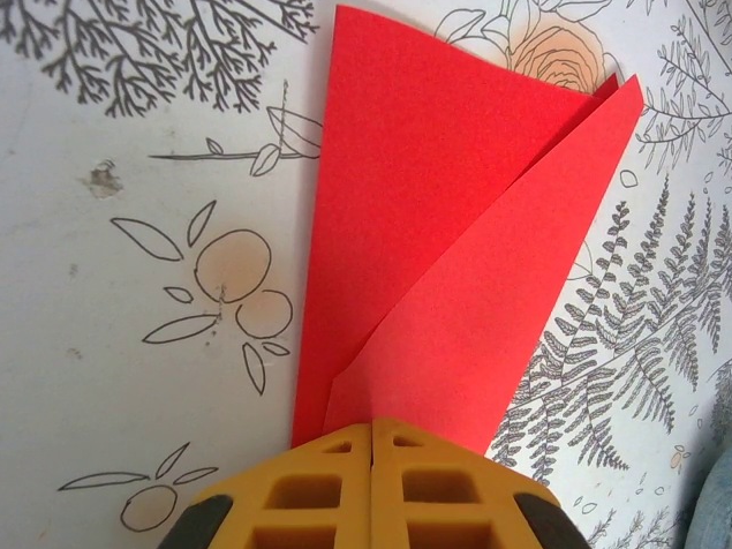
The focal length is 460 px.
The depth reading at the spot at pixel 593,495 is 153 mm.
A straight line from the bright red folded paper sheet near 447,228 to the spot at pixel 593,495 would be 121 mm long.
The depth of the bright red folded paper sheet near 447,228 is 91 mm.
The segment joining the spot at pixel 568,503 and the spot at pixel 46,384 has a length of 150 mm.
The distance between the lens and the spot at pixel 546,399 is 127 mm.
